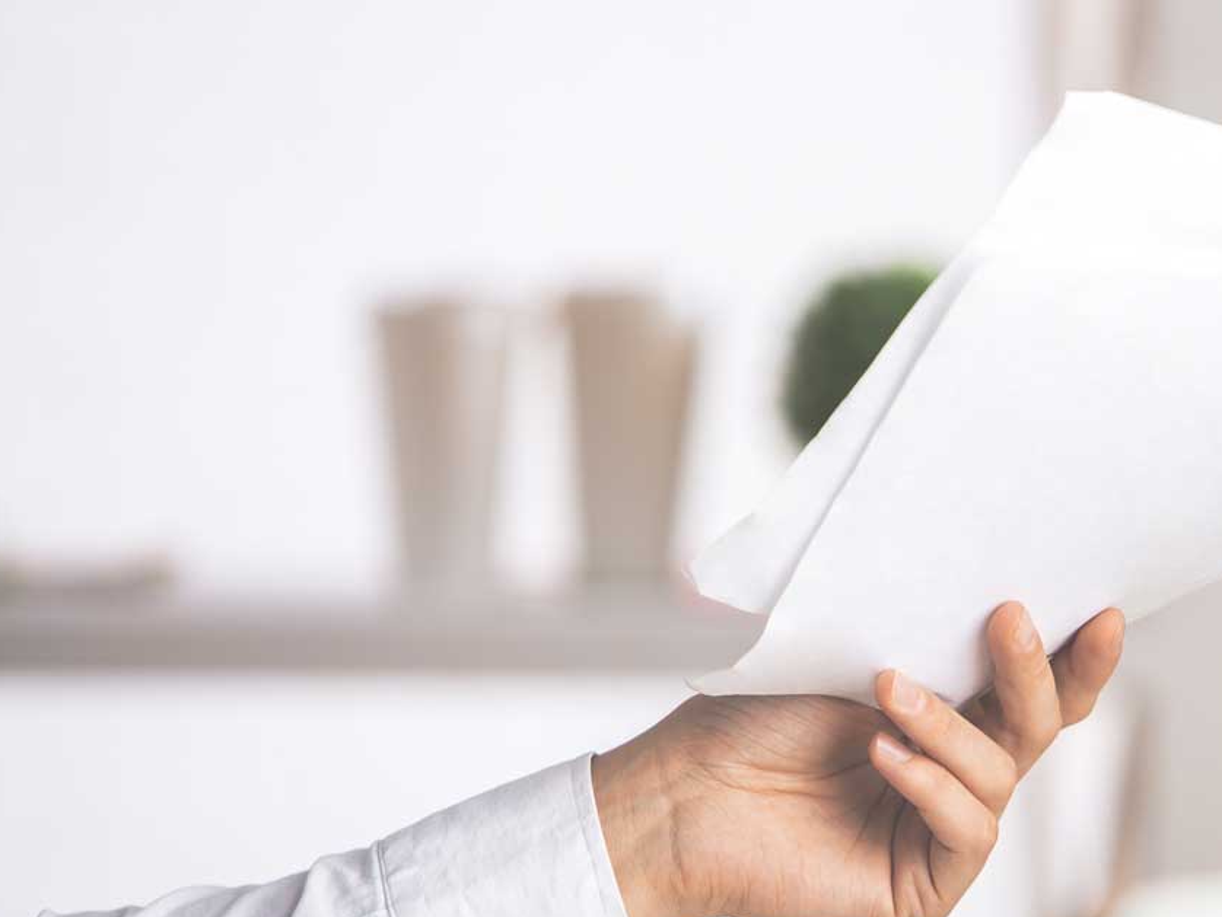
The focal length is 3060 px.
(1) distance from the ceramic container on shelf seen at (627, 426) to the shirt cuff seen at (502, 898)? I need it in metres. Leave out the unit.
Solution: 0.83
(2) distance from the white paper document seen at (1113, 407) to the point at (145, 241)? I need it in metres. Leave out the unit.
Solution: 1.28
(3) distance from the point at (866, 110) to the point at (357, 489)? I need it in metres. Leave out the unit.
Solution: 0.44
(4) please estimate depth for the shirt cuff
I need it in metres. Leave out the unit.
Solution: 1.04
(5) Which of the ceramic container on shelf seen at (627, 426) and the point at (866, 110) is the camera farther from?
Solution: point at (866, 110)
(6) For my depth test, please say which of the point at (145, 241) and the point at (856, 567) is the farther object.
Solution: point at (145, 241)
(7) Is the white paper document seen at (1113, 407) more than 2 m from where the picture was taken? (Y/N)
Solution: N
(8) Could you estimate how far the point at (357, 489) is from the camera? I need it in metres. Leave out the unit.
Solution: 2.12
